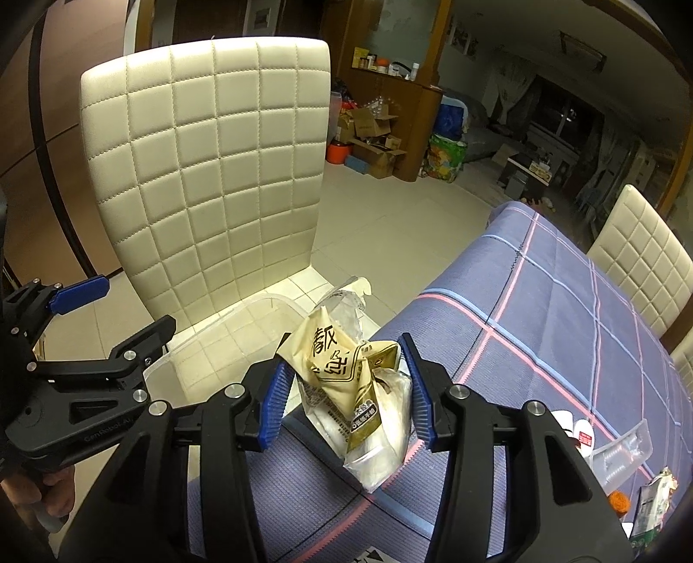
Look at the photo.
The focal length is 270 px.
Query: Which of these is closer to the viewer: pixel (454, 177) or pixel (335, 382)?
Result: pixel (335, 382)
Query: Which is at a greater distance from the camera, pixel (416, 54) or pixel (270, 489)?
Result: pixel (416, 54)
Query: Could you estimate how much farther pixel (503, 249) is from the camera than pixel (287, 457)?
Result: 180 millimetres
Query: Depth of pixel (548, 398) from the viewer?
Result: 162 millimetres
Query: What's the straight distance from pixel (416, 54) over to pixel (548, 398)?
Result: 2564 millimetres
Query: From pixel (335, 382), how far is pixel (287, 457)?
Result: 72 millimetres
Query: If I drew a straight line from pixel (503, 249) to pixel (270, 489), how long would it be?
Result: 346 millimetres
